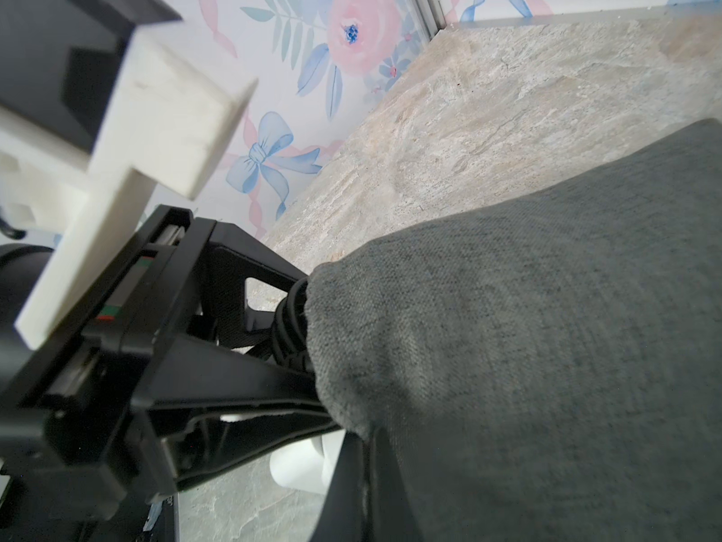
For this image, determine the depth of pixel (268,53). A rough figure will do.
~0.49 m
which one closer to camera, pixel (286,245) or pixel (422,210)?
Pixel (422,210)
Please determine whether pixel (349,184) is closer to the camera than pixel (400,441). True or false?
False
